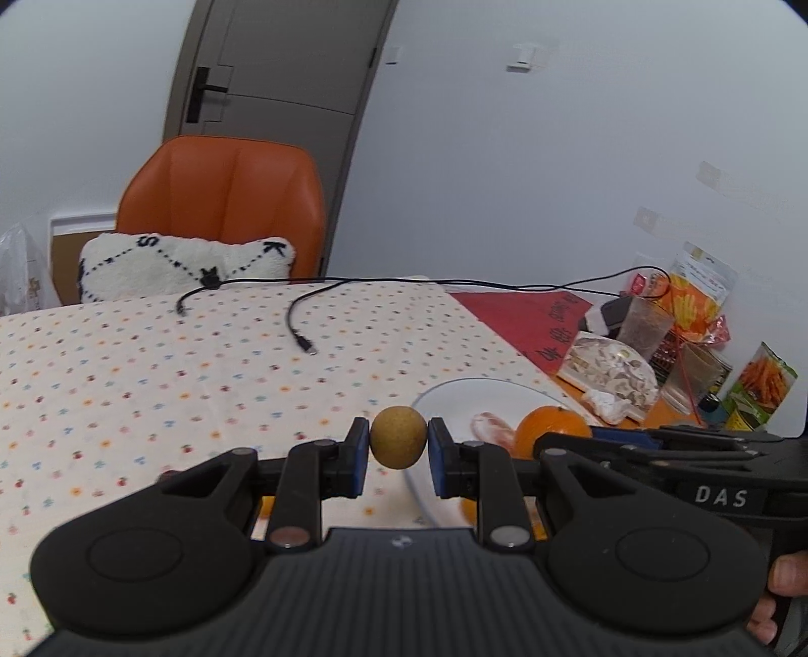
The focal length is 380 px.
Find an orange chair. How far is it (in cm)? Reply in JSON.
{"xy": [227, 202], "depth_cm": 75.1}
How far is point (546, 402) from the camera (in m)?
0.338
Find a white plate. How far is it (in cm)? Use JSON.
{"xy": [454, 391], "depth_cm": 31.9}
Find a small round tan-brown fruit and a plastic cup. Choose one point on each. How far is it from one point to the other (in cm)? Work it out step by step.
Small round tan-brown fruit: pixel (398, 438), depth: about 14.7 cm
Plastic cup: pixel (643, 328), depth: about 48.2 cm
Offset across the image: about 36.9 cm
Depth offset = 48.2 - 14.7 = 33.5 cm
Distance = sqrt(offset across the image^2 + depth offset^2) = sqrt(36.9^2 + 33.5^2) = 49.8 cm
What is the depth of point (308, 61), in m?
1.255
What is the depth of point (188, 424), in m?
0.247
